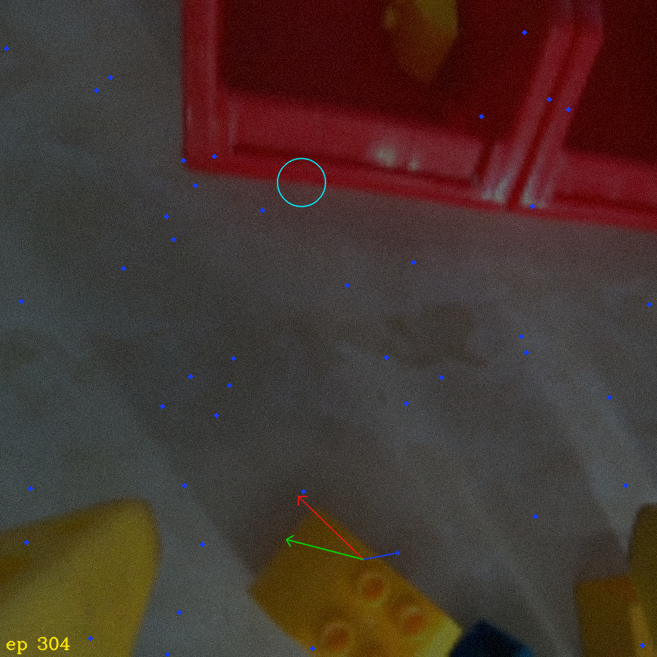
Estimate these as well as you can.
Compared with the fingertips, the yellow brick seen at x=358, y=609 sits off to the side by one centimetre left.
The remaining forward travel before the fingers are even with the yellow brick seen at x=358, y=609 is three centimetres.
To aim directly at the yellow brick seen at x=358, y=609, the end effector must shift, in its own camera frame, down.
